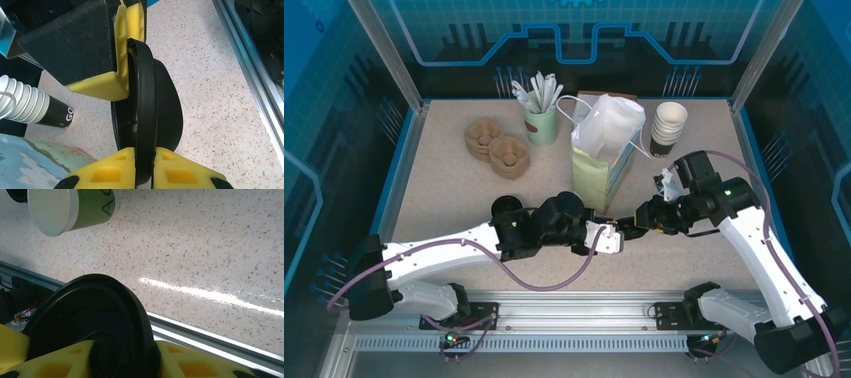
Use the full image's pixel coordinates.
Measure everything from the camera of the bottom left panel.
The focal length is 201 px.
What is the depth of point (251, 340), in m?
0.25
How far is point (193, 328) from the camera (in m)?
0.29
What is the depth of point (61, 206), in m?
0.24
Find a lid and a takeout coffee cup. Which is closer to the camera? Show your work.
Lid: pixel (105, 304), depth ≈ 11.9 cm
Takeout coffee cup: pixel (87, 201), depth ≈ 24.6 cm
Comparison: 11.9 < 24.6
Answer: lid
